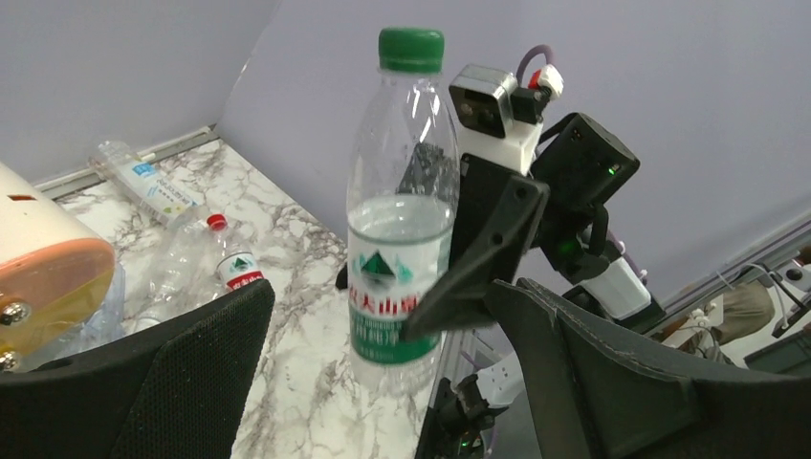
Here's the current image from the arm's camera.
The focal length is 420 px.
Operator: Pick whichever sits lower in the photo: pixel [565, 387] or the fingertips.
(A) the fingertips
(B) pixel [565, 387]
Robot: (B) pixel [565, 387]
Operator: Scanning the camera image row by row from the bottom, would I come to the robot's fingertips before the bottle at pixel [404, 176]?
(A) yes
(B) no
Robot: (A) yes
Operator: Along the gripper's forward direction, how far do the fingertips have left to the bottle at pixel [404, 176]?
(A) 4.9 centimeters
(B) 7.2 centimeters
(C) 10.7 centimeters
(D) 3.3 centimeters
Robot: (B) 7.2 centimeters
